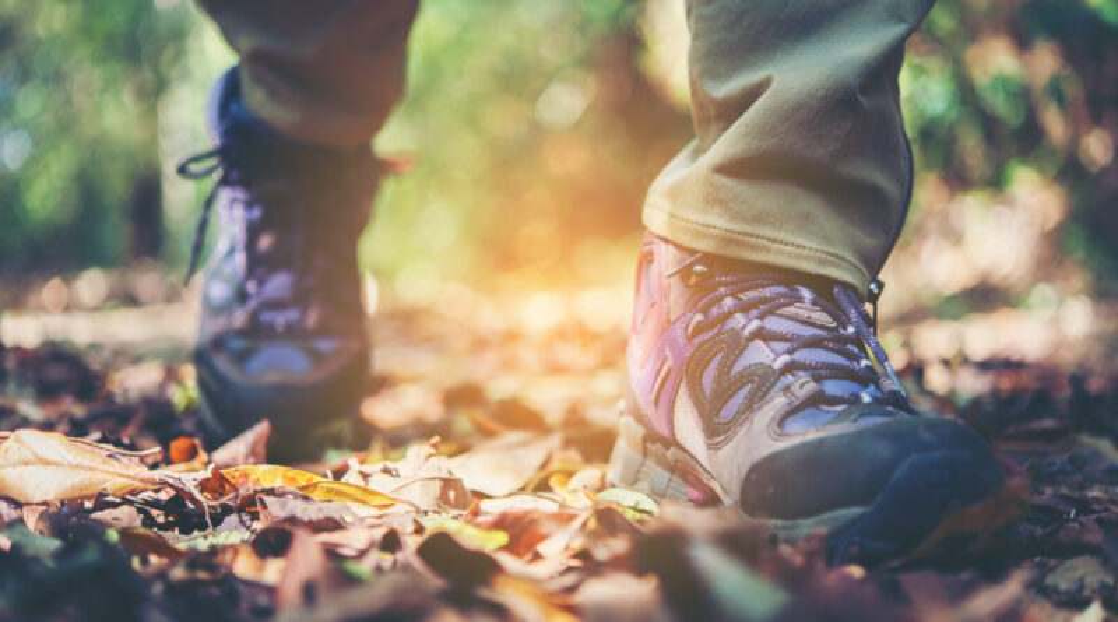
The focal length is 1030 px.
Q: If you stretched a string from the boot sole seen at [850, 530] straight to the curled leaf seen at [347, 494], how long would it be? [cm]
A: 25.7 cm
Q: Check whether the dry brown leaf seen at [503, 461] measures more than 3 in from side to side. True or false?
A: false
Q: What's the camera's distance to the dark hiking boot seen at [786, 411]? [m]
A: 0.523 m
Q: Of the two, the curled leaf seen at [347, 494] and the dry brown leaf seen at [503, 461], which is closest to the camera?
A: the curled leaf
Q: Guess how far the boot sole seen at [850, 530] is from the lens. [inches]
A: 18.4 in
